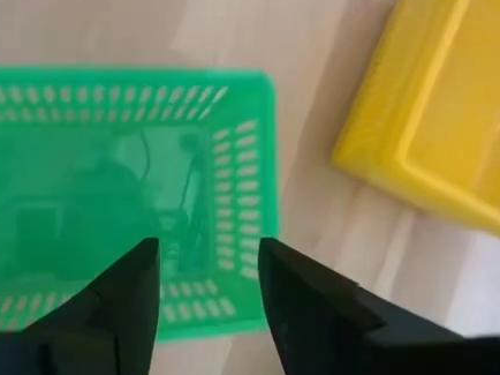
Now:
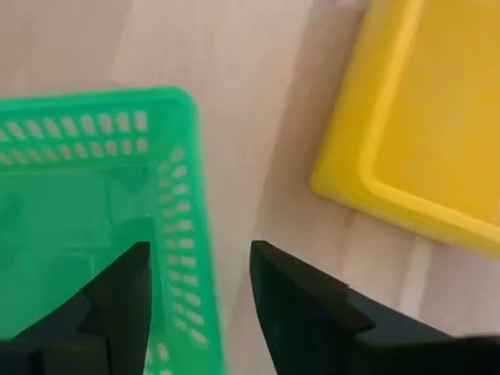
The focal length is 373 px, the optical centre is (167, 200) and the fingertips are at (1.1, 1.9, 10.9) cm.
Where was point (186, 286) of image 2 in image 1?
[242, 234]
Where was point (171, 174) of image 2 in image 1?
[236, 142]
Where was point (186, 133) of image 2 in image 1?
[263, 109]
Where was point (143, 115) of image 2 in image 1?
[217, 90]
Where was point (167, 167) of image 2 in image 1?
[230, 135]
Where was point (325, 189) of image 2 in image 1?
[347, 164]
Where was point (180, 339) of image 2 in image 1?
[228, 276]
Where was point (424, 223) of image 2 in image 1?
[428, 199]
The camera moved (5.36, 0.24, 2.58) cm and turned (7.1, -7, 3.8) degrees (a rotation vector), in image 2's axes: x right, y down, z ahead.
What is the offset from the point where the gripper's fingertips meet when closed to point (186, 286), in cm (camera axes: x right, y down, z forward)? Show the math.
Same point in image 1: (242, 234)
Lens distortion: small
Corrected for the turn = (242, 234) rotated by (-7.1, 7, -3.8) degrees = (297, 276)
Shift in x = 297 - 186 = 111 px
Pixels from centre = 297 - 167 = 130 px
Depth = (focal length * move right - pixels from centre * move ahead) / shift = (373 * 5.36 - 130 * 2.58) / 111 = (1999.28 - 335.4) / 111 = 1663.88 / 111 = 15.0 cm
Right of the camera = (x - centre x) * depth / focal length = (186 - 167) * 15.0 / 373 = 0.8 cm
Down from the camera = (y - centre y) * depth / focal length = (286 - 200) * 15.0 / 373 = 3.5 cm
Offset = (right, down, depth) - fingertips = (0.8, 3.5, 15.0) - (1.1, 1.9, 10.9) = (-0.3, 1.6, 4.1) cm
Between the fingers? no
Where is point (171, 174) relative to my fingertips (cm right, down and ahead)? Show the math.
Same point in image 1: (236, 142)
Lens distortion: small
Corrected for the turn = (236, 142) rotated by (-7.1, 7, -3.8) degrees = (281, 182)
Shift in x = 281 - 171 = 110 px
Pixels from centre = 281 - 167 = 114 px
Depth = (focal length * move right - pixels from centre * move ahead) / shift = (373 * 5.36 - 114 * 2.58) / 110 = (1999.28 - 294.12) / 110 = 1705.16 / 110 = 15.5 cm
Right of the camera = (x - centre x) * depth / focal length = (171 - 167) * 15.5 / 373 = 0.2 cm
Down from the camera = (y - centre y) * depth / focal length = (174 - 200) * 15.5 / 373 = -1.1 cm
Offset = (right, down, depth) - fingertips = (0.2, -1.1, 15.5) - (1.1, 1.9, 10.9) = (-0.9, -3.0, 4.6) cm
Between the fingers? no
